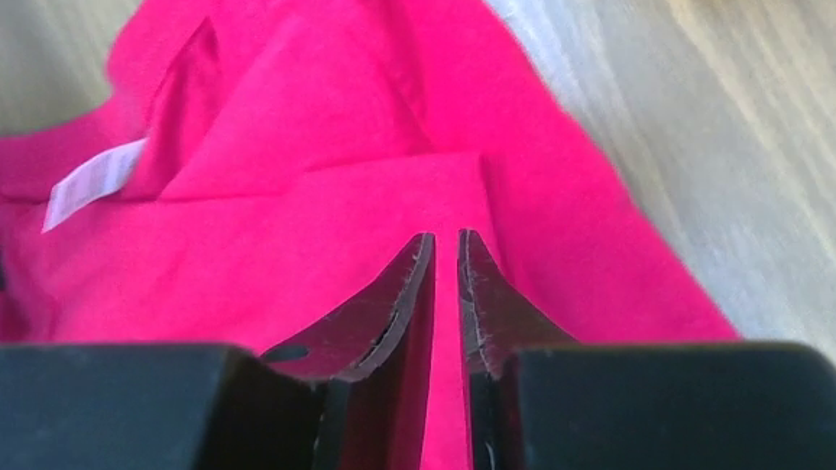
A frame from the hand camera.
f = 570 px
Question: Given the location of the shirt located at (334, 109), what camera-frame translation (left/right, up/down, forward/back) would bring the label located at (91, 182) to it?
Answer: Right by 3 inches, up by 1 inch, back by 0 inches.

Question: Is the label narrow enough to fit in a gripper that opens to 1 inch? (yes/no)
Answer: Yes.

